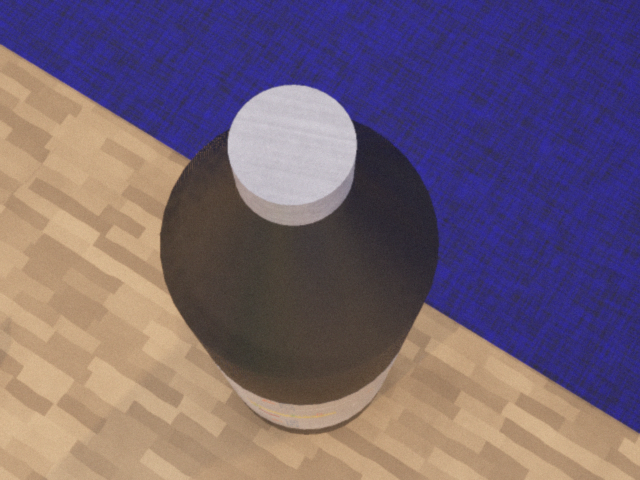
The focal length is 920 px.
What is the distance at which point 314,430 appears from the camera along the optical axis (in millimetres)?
473

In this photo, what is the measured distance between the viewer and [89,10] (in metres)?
1.56

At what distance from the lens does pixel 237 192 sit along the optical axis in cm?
22.9

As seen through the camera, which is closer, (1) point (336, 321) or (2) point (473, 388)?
(1) point (336, 321)

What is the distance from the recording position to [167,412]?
50.3cm

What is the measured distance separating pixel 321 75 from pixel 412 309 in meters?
1.28

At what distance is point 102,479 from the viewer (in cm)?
49.3

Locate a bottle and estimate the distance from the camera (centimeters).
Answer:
(300,257), 23.8 centimeters

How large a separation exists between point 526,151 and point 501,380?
1032 mm

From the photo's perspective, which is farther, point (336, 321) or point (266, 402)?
point (266, 402)

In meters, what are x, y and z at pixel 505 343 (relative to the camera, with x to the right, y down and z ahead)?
(0.284, 0.158, 1.401)

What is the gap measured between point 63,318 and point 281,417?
16.8 cm

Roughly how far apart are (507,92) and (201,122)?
50.8 centimetres

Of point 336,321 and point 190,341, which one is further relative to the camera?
point 190,341

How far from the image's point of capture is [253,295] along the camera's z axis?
252mm

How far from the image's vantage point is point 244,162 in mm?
212

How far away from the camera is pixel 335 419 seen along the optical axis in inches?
17.04

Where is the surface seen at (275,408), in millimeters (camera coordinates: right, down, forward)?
(-18, 70, 379)
